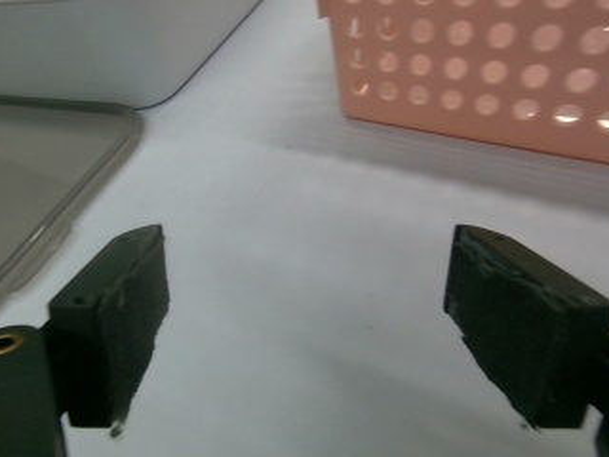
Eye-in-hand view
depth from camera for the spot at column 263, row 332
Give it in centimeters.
about 15.4 centimeters
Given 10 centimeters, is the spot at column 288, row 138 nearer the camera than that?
no
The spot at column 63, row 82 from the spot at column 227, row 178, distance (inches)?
about 6.1 inches
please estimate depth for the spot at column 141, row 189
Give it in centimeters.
about 21.9 centimeters
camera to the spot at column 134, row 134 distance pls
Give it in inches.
about 9.8 inches
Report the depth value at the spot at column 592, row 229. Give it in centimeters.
about 16.4 centimeters
